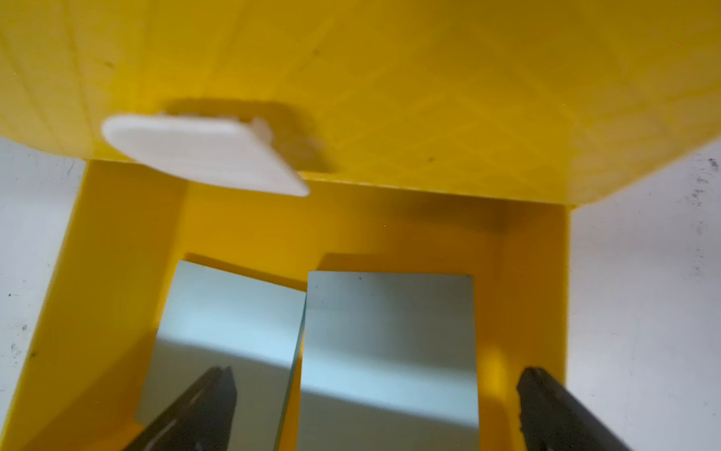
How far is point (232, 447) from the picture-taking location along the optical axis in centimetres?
18.4

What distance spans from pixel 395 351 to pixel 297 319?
57 mm

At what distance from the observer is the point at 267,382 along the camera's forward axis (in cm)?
18.6

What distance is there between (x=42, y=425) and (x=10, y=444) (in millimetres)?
11

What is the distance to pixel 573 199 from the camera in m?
0.087

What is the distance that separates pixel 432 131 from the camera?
0.216ft

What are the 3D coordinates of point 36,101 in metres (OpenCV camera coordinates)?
(-0.075, -0.027, 0.077)

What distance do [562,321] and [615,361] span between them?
140mm

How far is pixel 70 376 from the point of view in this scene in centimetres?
15.8

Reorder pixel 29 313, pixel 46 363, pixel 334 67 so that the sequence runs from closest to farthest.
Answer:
1. pixel 334 67
2. pixel 46 363
3. pixel 29 313

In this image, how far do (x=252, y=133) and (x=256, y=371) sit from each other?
15.8 centimetres

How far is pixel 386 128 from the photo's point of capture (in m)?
0.067

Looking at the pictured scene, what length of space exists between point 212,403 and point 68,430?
12.3 centimetres

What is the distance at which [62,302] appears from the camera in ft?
0.495

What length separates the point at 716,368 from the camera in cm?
20.5

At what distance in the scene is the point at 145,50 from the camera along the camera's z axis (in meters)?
0.055

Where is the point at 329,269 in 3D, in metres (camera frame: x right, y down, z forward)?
(-0.017, 0.022, 0.192)

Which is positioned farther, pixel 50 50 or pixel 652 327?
pixel 652 327

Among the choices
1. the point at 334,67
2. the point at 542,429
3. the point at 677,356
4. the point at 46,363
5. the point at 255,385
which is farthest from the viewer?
the point at 677,356

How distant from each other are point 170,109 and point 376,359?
5.33 inches

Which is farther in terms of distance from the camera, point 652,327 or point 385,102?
point 652,327

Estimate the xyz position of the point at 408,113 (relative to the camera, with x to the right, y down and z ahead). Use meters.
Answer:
(0.009, -0.020, 0.061)

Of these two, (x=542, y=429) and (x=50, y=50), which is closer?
(x=50, y=50)
